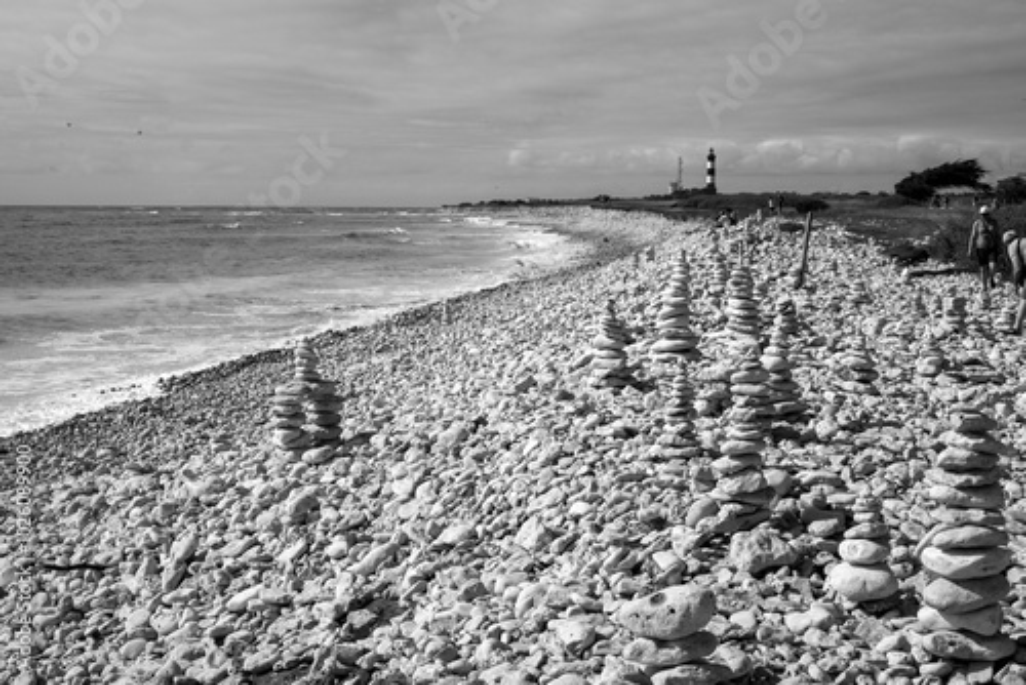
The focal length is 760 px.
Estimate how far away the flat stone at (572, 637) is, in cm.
512.9
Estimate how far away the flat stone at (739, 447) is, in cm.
643.0
